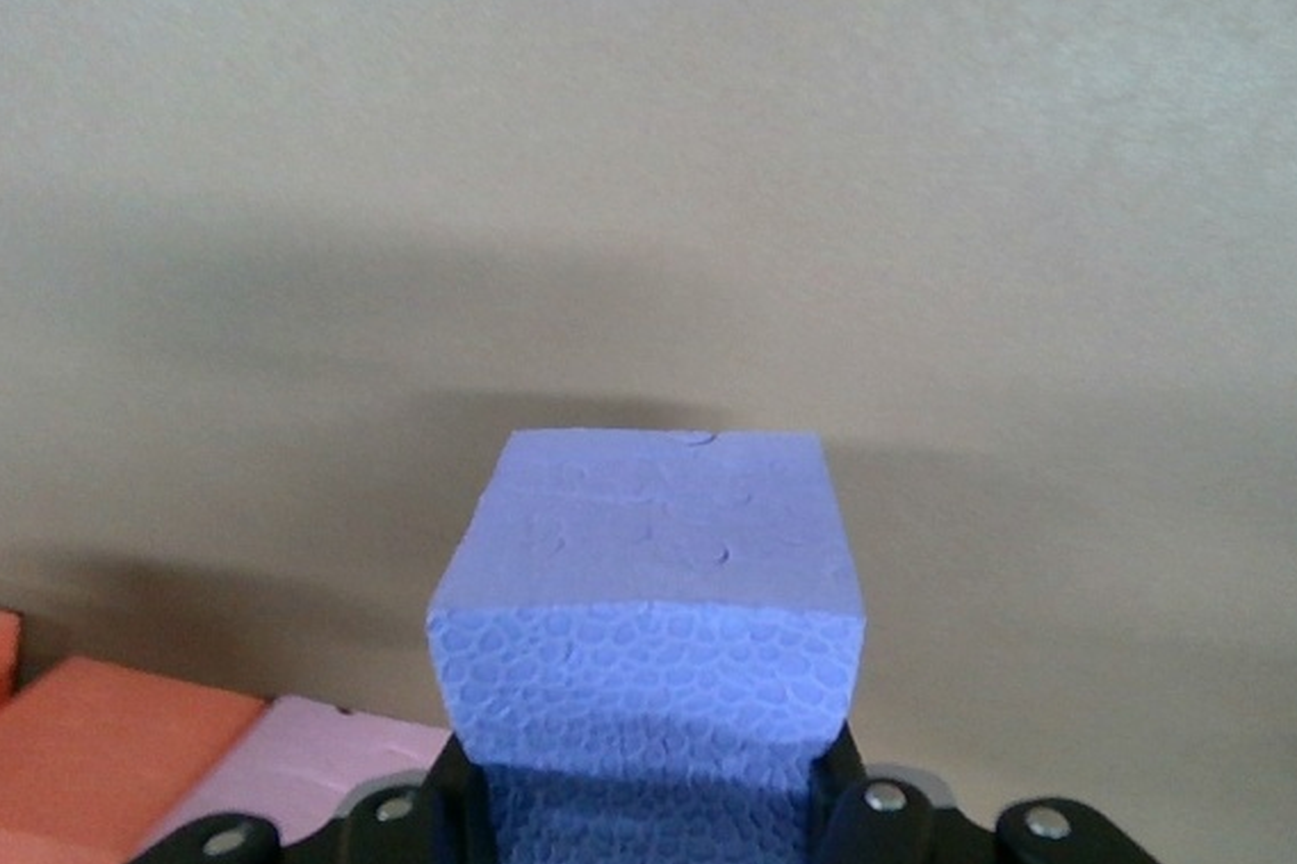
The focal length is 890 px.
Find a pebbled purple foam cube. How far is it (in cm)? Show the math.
Location: (648, 612)
Endpoints: (438, 678), (853, 678)
Size in the image = 853 - 438 = 415 px
Physical size ≈ 5.6 cm
Distance from the camera = focal length · physical size / size in the image = 890 · 5.6 / 415 = 12.0 cm
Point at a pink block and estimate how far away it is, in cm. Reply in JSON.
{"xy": [308, 753], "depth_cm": 23.5}
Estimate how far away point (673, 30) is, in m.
0.205
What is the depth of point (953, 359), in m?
0.221
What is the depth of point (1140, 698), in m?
0.241
